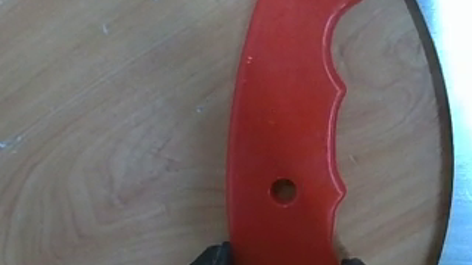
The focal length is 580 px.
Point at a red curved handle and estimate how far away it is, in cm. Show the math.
Pixel: (285, 184)
Edge pixels: (229, 162), (335, 169)
Size in pixels = sqrt((335 - 229)^2 + (169 - 162)^2) = 106 px
Actual size: about 2.6 cm
Distance from the camera = focal length * actual size / size in pixels = 580 * 2.6 / 106 = 14.2 cm
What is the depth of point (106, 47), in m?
0.139
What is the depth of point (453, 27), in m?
0.137
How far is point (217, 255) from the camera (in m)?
0.140
